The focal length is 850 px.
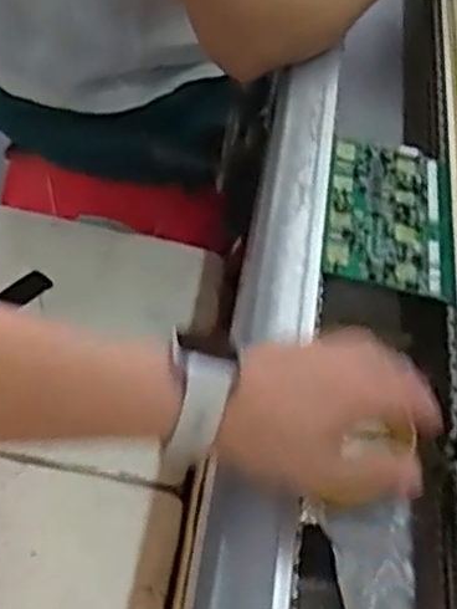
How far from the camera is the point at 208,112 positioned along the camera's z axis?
3.022 feet

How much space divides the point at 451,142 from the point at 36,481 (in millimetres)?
443

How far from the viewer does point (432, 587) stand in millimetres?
517

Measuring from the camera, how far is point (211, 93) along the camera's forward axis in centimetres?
91.5

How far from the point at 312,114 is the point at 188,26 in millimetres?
239

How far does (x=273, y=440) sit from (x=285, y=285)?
14.4 centimetres

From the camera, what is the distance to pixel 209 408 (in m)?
0.417

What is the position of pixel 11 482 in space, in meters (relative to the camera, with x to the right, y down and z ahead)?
(-0.176, 0.144, 0.698)

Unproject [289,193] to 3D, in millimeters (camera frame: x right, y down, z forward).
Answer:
(45, -82, 629)

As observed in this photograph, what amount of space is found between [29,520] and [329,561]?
26.5cm

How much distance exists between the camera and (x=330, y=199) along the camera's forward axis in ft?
2.126

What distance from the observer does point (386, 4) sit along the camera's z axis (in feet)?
3.495

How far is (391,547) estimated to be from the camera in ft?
1.857

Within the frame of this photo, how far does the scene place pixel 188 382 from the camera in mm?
409

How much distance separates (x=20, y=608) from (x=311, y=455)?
0.306 m

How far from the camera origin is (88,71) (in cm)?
86.6

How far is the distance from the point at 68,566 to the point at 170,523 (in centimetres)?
8.8

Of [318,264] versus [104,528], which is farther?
[104,528]

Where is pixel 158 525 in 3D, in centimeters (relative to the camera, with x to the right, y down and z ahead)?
(-5.7, 17.8, 69.9)
